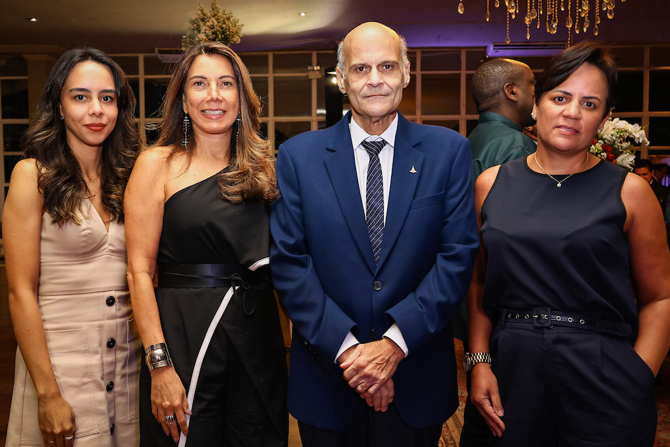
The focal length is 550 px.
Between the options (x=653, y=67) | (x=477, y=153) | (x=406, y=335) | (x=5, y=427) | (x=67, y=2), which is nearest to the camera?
(x=406, y=335)

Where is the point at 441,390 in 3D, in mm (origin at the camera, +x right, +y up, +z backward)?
(309, -485, -1625)

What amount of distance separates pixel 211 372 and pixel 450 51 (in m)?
12.3

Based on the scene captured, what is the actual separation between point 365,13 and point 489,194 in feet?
28.8

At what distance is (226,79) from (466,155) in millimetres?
811

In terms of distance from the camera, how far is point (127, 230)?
169cm

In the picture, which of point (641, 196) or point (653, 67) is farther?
point (653, 67)

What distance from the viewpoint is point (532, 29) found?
11.0 m

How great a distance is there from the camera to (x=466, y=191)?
163 cm

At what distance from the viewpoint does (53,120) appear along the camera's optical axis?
1.84 meters

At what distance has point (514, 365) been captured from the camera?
1.60 metres

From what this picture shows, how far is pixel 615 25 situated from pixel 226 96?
11.2 m

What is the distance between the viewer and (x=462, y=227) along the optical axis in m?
1.60

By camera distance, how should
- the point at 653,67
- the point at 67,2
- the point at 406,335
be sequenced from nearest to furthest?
the point at 406,335
the point at 67,2
the point at 653,67

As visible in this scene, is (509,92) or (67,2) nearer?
(509,92)

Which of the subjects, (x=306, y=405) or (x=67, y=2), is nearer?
(x=306, y=405)

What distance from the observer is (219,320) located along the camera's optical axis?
66.1 inches

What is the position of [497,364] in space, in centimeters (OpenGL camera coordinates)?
(48, -41, -165)

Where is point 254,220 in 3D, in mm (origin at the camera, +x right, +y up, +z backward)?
(-254, 9, -1744)

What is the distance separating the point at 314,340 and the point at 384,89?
2.46 feet

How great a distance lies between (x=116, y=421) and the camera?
1.83 metres

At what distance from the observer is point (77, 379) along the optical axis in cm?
174

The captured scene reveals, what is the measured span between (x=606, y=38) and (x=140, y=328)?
40.5 feet
